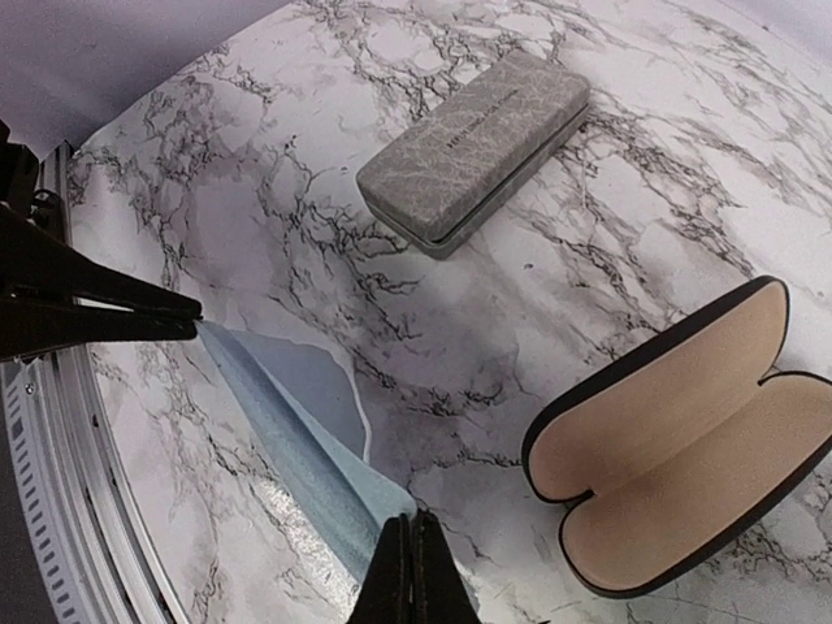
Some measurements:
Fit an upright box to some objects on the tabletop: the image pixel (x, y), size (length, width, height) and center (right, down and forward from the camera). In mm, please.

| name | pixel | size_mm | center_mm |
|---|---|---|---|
| gray glasses case | [441, 178] | [158, 67, 40] | [42, -100, 262] |

